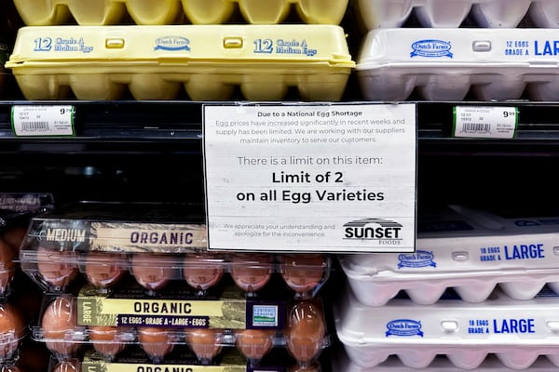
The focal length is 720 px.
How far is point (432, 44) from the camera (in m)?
0.613
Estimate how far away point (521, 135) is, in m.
0.601
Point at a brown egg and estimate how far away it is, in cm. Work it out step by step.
Position in the image: (306, 330)
Opposite edges: (303, 362), (307, 300)
Size in the image = sqrt((307 - 303)**2 + (362 - 300)**2) = 62 px
Actual size ~ 5.8 cm
Depth = focal length * actual size / size in the image = 720 * 5.8 / 62 = 67.4 cm
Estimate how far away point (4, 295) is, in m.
0.691
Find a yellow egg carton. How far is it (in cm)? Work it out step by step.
Position in the image: (182, 60)
Opposite edges: (6, 63), (352, 60)
Size in the image = sqrt((352 - 6)**2 + (63 - 60)**2) = 346 px
Actual size ~ 29.7 cm
Depth = focal length * actual size / size in the image = 720 * 29.7 / 346 = 61.8 cm
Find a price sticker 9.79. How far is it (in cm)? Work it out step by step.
Position in the image: (43, 120)
Opposite edges: (11, 120), (73, 120)
Size in the image = 73 - 11 = 62 px
Actual size ~ 5.2 cm
Depth = focal length * actual size / size in the image = 720 * 5.2 / 62 = 60.4 cm
